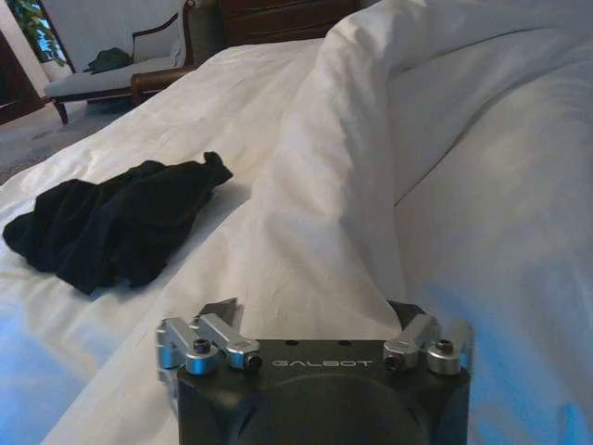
How much deeper does the point at (x=124, y=77) sit in the image than the point at (x=524, y=54)?
Roughly 279.7 centimetres.
How far does the point at (x=69, y=46) sit from the point at (x=124, y=77)?
It comes to 130.4 centimetres.
Tell me the distance from the viewpoint to the point at (x=69, y=46).
396.0 centimetres or so.
Calculate the distance from the point at (x=480, y=376) to the point at (x=524, y=54).
~45.5 centimetres
the depth at the point at (x=287, y=18)?
About 286.7 centimetres from the camera.
Relative to the camera, is the point at (x=498, y=177) farther off than the point at (x=446, y=95)?
no
What's the range from the camera to the point at (x=480, y=376)?
I'd estimate 24.4 centimetres.
